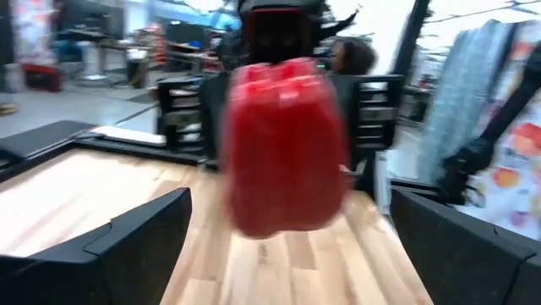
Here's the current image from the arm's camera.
(1) what is distance of the spot at <397, 285> to the camera
Solution: 15.6 inches
(2) How far does the spot at <281, 217> lie from the point of view of this shot?
Solution: 4.6 inches
(3) From where the camera stands, is the spot at <190, 82> or the pepper at pixel <287, 145> closer?
Solution: The pepper at pixel <287, 145>
(4) Say which is nearer to the lens: the spot at <115, 207> or the spot at <158, 230>.
Solution: The spot at <158, 230>
(5) Guess how far the spot at <283, 126> is from the lens.
Solution: 4.1 inches
(6) depth of the spot at <94, 82>
Solution: 186.8 inches
